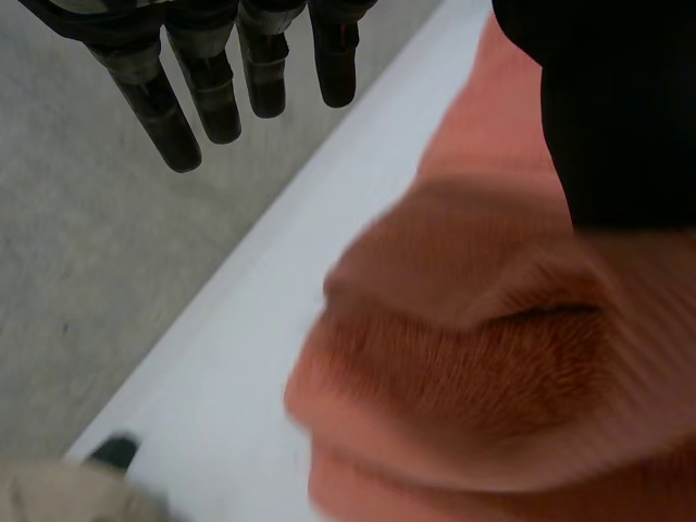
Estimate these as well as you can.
> If I'm looking through this camera, how far away is the spot at pixel (182, 387)?
14.3 inches.
> I want the depth gap: how far behind the spot at pixel (76, 501) is the spot at pixel (376, 78)?
18.9 inches.
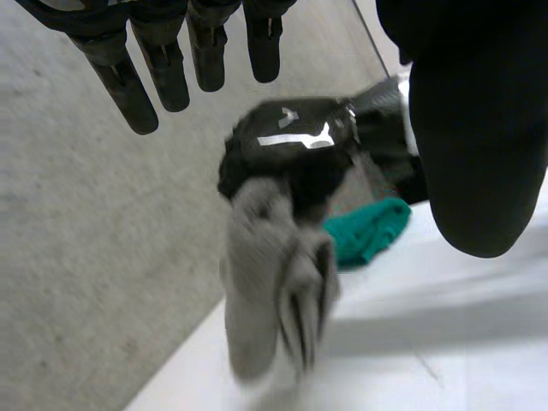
> If I'm looking through this camera, how far away is the spot at pixel (190, 330)?
28.2 inches.
> I want the depth gap: how far behind the spot at pixel (189, 185) is the spot at pixel (358, 172)?
30.6 inches.
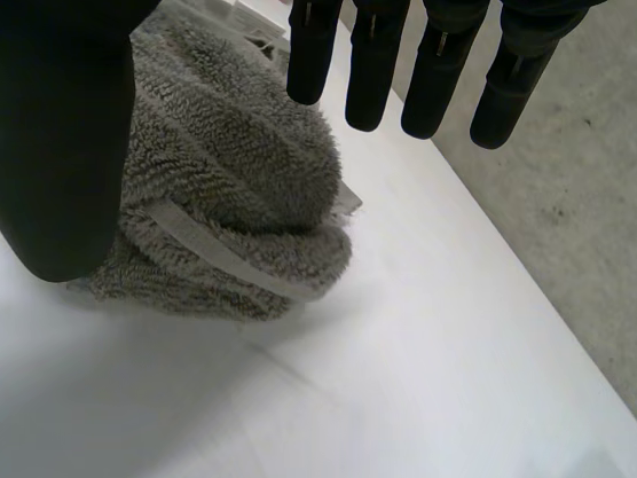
> If I'm looking through this camera, how far away is the spot at pixel (253, 2)?
20.0 inches.
